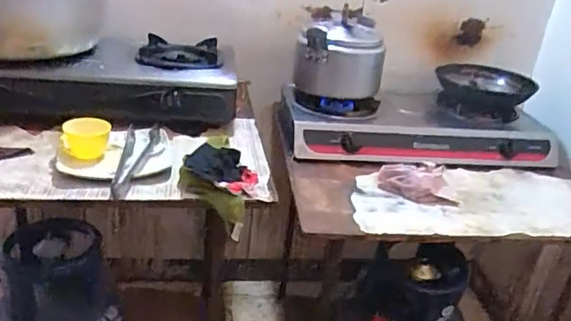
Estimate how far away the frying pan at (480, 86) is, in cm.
153.7
